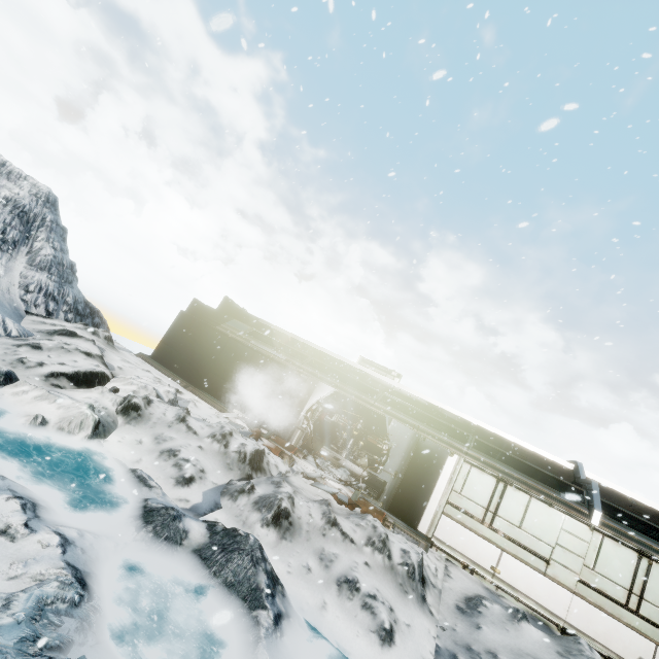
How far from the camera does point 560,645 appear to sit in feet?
23.0

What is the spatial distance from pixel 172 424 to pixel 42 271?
10279 millimetres

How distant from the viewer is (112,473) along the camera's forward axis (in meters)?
6.90

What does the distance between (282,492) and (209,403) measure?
22.6 ft

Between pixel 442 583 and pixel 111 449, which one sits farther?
pixel 442 583

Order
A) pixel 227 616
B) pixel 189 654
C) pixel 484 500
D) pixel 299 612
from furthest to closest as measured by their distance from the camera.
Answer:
1. pixel 484 500
2. pixel 299 612
3. pixel 227 616
4. pixel 189 654

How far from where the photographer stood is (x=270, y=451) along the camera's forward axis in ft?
35.6

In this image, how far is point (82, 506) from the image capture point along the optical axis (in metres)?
5.60

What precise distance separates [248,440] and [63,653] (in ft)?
23.3

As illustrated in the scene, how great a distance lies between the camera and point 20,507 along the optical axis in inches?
173

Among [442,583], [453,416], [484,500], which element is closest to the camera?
[442,583]

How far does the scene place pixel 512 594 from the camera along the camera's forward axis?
921 centimetres

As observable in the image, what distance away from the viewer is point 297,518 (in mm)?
7477

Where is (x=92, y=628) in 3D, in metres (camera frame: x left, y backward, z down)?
(2.55, -3.54, 3.21)

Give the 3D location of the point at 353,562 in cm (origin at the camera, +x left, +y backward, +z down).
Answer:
(-51, -701, 496)

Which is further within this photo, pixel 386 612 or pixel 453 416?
pixel 453 416

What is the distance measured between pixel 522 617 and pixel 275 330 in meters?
14.5

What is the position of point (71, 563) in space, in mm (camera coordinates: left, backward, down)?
(3140, -4012, 2852)

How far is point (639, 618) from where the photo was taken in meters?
8.35

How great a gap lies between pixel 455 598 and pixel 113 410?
9755 mm

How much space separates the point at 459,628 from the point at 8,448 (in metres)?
9.64

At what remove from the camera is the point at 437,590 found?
806 centimetres

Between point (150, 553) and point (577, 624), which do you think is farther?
point (577, 624)
